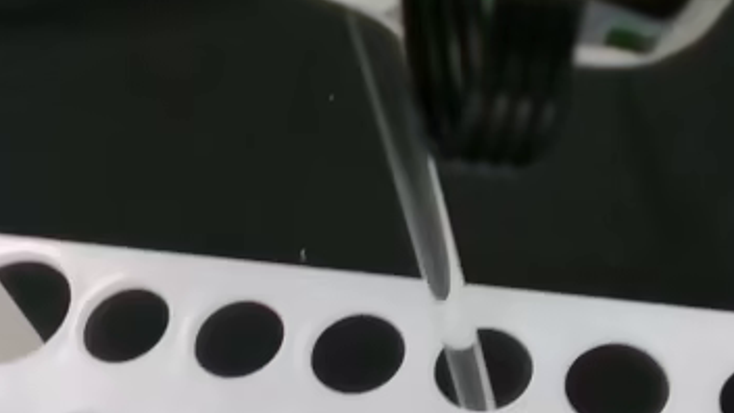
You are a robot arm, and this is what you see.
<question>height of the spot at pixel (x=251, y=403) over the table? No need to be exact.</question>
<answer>Its height is 9 cm.</answer>
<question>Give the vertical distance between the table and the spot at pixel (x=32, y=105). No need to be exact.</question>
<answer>It's 0 cm up.</answer>
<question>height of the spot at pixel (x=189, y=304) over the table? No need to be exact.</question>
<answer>It's 9 cm up.</answer>
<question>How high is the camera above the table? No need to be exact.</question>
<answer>It's 34 cm up.</answer>
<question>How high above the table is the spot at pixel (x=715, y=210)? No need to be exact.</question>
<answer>Its height is 0 cm.</answer>
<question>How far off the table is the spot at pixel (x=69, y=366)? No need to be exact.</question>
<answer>Its height is 9 cm.</answer>
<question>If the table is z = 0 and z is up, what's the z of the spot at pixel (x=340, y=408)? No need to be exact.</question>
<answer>It's 9 cm up.</answer>
